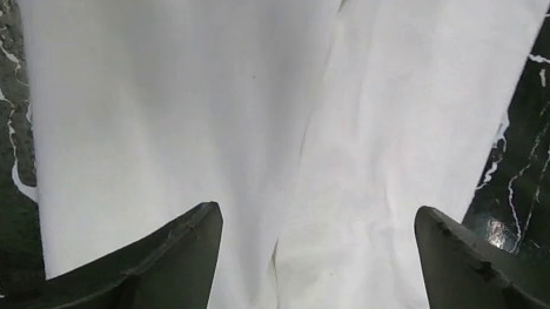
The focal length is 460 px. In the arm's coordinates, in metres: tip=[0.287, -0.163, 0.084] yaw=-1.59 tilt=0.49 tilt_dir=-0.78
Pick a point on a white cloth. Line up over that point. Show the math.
White cloth: pixel (200, 67)
Where the gripper would land: (264, 124)
Error right in the picture ~ -0.026 m
Error up in the picture ~ 0.031 m
Picture right, in the arm's axes = (cos(yaw), sin(yaw)) = (cos(-1.59), sin(-1.59)) = (-0.019, -1.000)
Picture up, in the arm's axes = (-sin(yaw), cos(yaw)) = (1.000, -0.019)
Move = error right * picture right + error up * picture up = -0.026 * (-0.019, -1.000) + 0.031 * (1.000, -0.019) = (0.031, 0.025) m
New position = tip + move = (0.287, -0.163) + (0.031, 0.025) = (0.318, -0.138) m
Distance to move = sqrt(0.031**2 + 0.025**2) = 0.040 m
Lined up before moving (within 0.02 m)? 0.040 >= 0.02, so no
